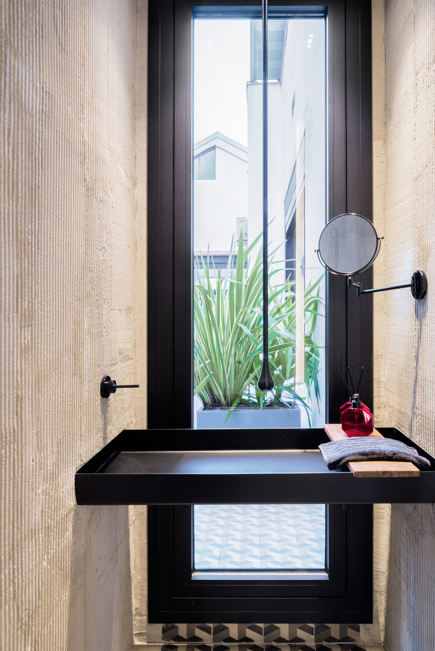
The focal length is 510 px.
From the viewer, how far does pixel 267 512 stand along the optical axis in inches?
75.2

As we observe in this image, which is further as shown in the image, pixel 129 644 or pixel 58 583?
pixel 129 644

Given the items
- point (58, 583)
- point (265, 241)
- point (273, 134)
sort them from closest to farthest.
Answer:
point (58, 583)
point (265, 241)
point (273, 134)

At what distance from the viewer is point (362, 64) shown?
1.86m

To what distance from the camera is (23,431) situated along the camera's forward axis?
100 cm

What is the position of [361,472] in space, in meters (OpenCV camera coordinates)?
(0.36, 0.36, 1.23)

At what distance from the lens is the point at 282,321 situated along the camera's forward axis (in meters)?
1.91

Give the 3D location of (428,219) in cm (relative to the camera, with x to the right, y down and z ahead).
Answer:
(60, -30, 140)

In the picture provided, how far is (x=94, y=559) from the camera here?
4.71 ft

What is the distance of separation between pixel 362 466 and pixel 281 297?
2.69 ft

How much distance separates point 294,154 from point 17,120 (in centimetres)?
119

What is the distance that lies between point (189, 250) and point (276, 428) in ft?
2.40

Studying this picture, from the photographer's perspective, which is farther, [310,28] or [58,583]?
[310,28]

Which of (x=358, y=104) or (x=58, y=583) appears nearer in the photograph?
(x=58, y=583)

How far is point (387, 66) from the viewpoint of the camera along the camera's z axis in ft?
5.95

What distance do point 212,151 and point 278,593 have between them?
65.9 inches

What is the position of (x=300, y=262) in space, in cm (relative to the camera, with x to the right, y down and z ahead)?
(32, -24, 192)

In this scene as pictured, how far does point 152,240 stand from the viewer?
1.93 metres

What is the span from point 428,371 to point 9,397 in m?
1.06

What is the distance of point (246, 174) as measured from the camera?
1932 mm

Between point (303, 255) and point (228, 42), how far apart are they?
854 millimetres

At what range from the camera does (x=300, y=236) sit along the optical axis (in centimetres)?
193

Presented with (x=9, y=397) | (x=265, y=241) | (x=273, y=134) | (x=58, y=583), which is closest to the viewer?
(x=9, y=397)
